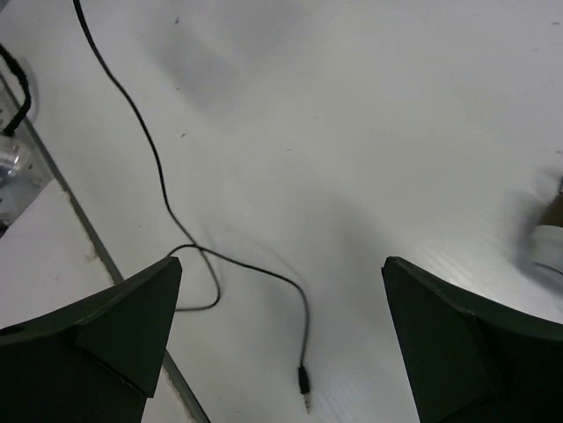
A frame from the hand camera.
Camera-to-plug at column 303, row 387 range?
About 270 millimetres.
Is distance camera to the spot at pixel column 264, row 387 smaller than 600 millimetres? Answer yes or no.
Yes
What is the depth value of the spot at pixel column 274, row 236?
306 millimetres or so.
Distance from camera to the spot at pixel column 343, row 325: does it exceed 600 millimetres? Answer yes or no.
No
